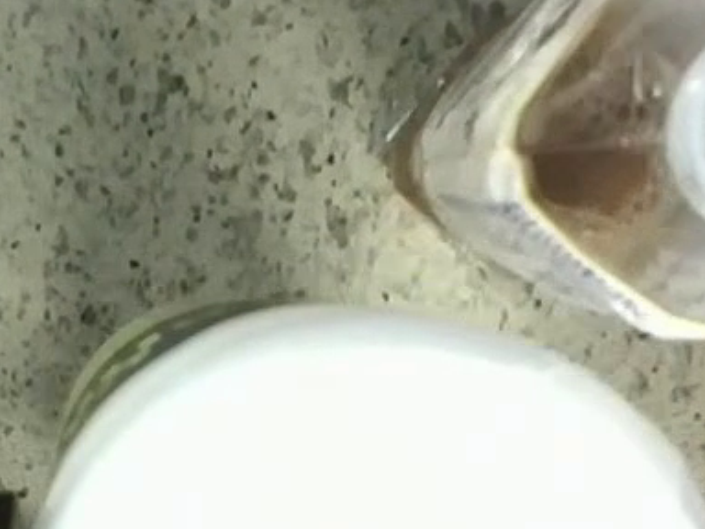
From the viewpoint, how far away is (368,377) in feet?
0.52

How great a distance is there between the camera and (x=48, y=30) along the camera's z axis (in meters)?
0.39

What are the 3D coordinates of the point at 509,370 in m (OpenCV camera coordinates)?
(0.018, 0.012, 0.160)

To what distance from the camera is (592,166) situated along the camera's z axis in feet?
0.74

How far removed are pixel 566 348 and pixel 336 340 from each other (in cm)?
25.6

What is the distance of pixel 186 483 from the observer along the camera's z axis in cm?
15.2

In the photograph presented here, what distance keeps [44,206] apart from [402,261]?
0.10 meters

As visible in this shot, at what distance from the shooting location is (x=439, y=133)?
0.30 metres

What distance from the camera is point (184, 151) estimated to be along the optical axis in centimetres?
39.0

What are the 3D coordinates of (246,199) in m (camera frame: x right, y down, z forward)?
(-0.031, -0.019, 0.393)

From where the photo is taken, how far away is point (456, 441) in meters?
0.16

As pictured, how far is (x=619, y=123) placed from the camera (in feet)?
0.72

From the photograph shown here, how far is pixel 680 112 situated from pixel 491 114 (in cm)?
5.1

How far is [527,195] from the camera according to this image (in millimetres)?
236

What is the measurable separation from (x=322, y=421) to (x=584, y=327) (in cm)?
25.9

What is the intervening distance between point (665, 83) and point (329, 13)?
193 mm

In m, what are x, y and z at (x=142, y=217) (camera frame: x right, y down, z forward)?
(-0.061, -0.014, 0.390)
